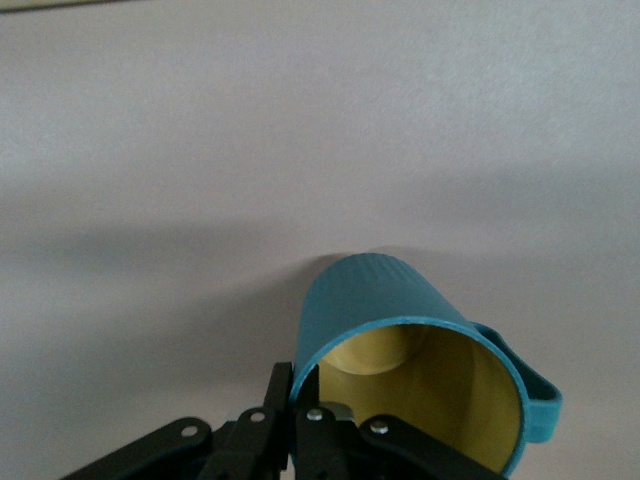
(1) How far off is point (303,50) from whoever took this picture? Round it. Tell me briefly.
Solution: The depth of point (303,50) is 22 cm.
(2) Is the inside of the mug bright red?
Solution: No, it's yellow.
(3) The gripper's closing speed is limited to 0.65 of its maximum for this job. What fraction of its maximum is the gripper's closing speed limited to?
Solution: The closing speed is limited to 0.65 of its maximum.
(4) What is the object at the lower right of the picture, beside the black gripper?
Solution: It is a blue mug with a handle.
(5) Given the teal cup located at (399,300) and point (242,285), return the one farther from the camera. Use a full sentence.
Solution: Comparing the teal cup located at (399,300) with point (242,285), the object at greater depth is point (242,285).
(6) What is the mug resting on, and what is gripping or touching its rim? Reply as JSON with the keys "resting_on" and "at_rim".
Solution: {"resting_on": "light grey surface", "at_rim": "black gripper"}
